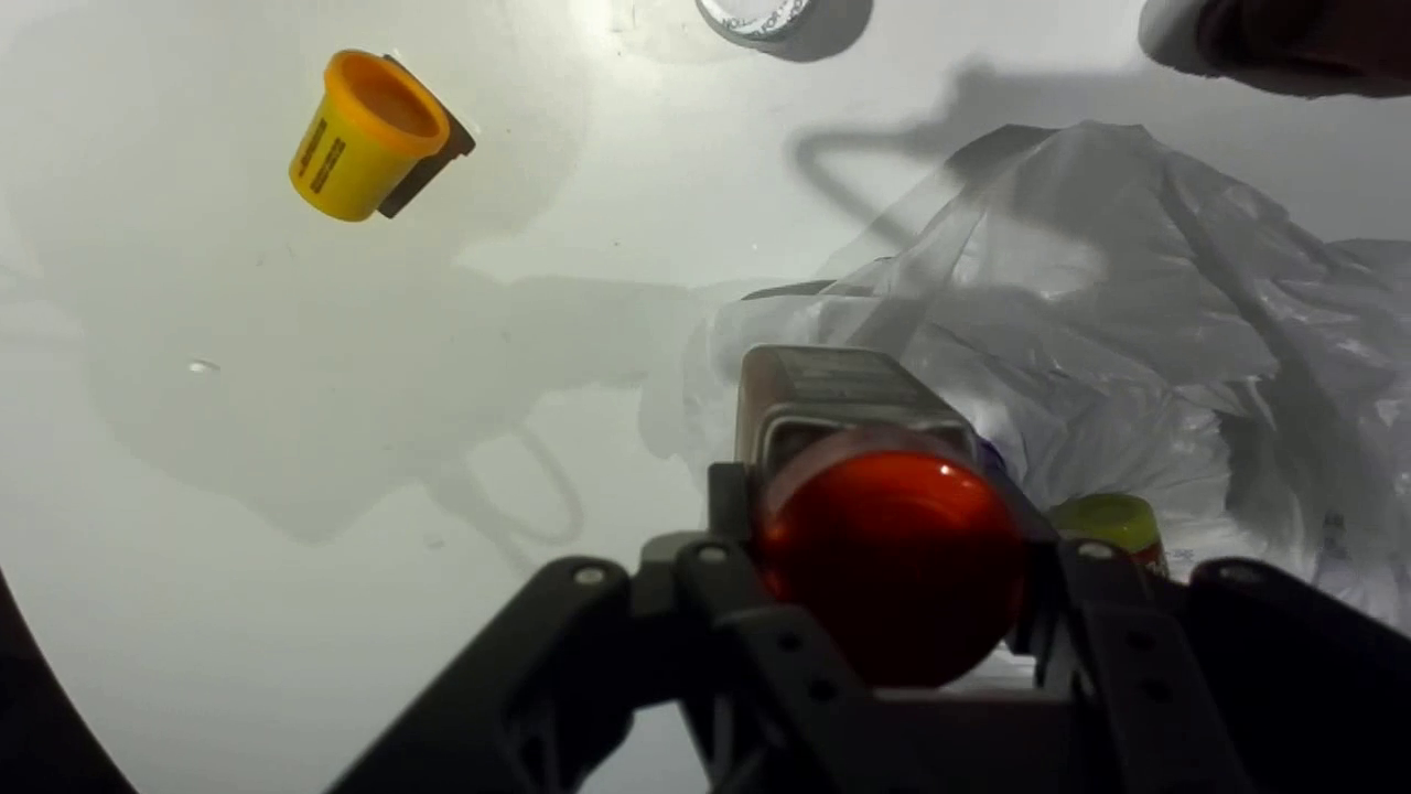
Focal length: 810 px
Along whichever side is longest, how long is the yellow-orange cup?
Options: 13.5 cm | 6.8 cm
6.8 cm
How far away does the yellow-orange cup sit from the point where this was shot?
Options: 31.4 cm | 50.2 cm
31.4 cm
